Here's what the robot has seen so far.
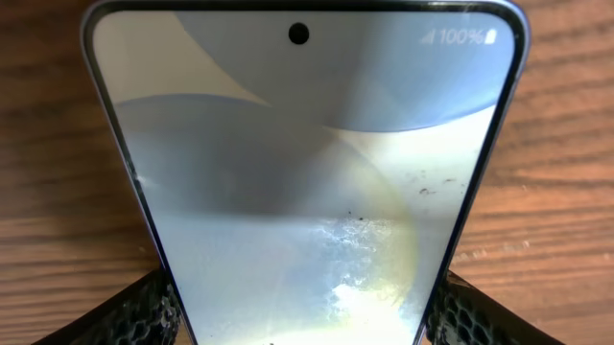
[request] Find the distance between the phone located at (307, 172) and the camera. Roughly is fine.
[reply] approximately 64 millimeters
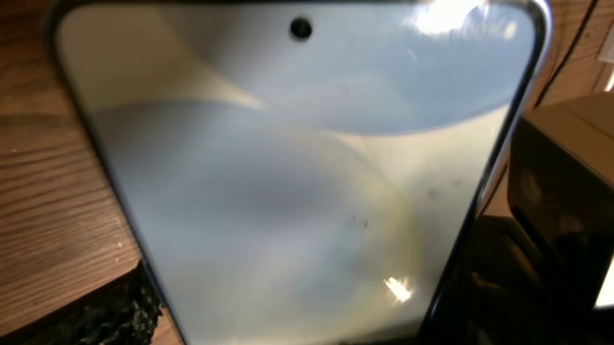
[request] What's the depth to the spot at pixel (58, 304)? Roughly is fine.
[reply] approximately 162 millimeters
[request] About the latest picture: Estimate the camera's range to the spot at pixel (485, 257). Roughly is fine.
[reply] approximately 114 millimeters
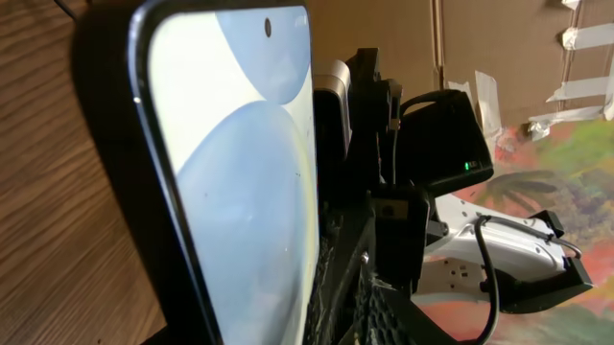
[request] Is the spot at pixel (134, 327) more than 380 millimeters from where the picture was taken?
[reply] no
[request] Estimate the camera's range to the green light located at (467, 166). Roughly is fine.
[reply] approximately 198 millimeters
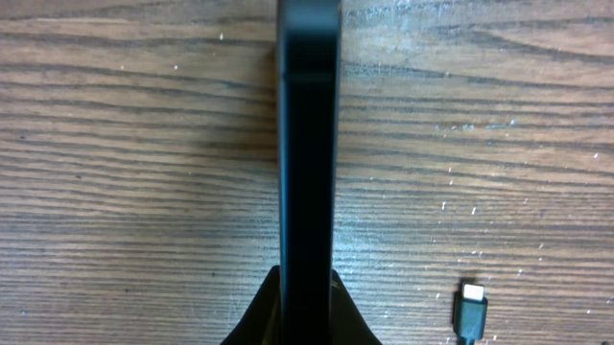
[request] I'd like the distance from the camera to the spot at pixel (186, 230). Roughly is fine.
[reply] approximately 129 millimeters
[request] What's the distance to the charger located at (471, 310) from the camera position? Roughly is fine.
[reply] approximately 133 millimeters
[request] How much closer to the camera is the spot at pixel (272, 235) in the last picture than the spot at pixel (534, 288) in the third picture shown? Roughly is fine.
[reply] 223 millimeters
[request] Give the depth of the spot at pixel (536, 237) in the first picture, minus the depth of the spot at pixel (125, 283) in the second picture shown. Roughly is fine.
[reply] 22 millimeters
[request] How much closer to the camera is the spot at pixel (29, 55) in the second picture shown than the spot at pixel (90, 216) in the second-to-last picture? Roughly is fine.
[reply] 161 millimeters
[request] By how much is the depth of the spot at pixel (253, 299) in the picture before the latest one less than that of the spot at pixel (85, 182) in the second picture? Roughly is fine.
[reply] 77 millimeters
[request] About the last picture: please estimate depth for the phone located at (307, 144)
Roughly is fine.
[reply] approximately 48 millimeters
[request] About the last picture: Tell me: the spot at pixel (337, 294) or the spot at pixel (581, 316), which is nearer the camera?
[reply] the spot at pixel (337, 294)
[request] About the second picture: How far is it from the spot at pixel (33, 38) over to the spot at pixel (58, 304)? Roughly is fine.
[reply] approximately 133 millimeters
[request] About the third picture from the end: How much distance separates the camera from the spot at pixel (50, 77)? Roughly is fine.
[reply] approximately 116 millimeters
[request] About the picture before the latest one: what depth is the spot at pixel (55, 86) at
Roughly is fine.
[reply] approximately 258 millimeters
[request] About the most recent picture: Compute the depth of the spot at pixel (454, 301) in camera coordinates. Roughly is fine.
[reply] approximately 140 millimeters
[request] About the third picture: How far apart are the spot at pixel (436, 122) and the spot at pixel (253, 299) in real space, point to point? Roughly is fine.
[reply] approximately 177 millimeters
